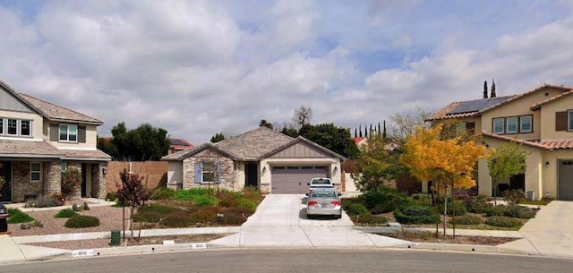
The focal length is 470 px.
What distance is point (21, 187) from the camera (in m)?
27.7

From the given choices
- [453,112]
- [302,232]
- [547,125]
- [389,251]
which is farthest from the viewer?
[453,112]

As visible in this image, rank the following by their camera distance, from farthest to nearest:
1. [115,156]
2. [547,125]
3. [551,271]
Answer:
[115,156] → [547,125] → [551,271]

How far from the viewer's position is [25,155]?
26.2 metres

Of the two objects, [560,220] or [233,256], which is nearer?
[233,256]

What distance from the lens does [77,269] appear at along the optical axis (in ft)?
40.5

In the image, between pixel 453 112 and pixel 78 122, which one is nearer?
pixel 78 122

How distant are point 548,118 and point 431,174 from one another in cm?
1764

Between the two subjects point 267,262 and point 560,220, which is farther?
point 560,220

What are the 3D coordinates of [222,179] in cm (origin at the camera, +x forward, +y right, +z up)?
(3491, -478, -321)

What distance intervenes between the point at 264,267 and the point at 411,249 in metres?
5.85

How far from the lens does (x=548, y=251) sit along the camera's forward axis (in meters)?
15.3

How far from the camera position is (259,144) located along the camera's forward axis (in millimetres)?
40000

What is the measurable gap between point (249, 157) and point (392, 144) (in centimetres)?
1172

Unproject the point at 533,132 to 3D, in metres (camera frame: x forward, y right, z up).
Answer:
(32.34, 17.06, 0.25)

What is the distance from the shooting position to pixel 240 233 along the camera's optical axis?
1862 cm

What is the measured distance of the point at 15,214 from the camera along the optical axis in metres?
20.8

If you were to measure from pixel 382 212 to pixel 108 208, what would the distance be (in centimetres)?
1487

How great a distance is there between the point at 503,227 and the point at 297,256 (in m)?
10.4

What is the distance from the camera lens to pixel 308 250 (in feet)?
50.2

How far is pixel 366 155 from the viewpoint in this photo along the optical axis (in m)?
27.3

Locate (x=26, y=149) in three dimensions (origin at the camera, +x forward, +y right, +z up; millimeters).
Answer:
(26938, -14986, -774)

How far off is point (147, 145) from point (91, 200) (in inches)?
1346
